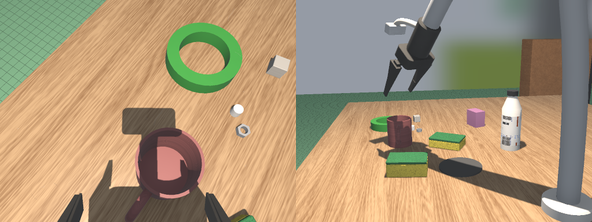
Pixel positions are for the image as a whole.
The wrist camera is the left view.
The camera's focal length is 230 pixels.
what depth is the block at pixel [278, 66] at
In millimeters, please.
342 millimeters.
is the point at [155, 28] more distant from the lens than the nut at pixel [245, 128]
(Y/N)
Y.
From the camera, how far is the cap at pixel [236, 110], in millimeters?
321 millimeters.
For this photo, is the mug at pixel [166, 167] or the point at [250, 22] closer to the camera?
The mug at pixel [166, 167].
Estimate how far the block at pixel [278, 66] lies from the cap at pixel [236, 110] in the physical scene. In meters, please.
0.097 meters.
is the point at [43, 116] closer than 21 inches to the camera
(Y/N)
Y.
